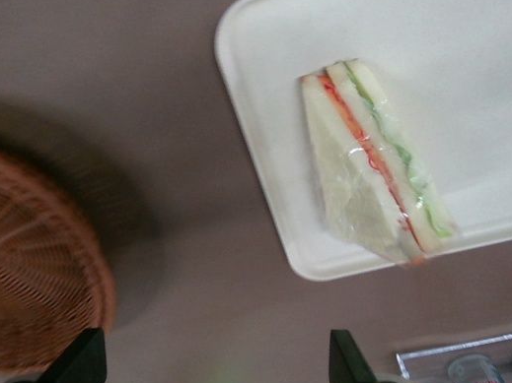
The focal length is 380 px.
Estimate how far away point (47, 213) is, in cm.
29.9
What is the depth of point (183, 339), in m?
0.468
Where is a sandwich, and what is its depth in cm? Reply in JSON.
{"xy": [383, 205], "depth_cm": 25.3}
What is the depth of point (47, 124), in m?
0.321
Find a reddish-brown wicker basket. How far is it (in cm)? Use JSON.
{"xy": [22, 279], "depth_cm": 39.5}
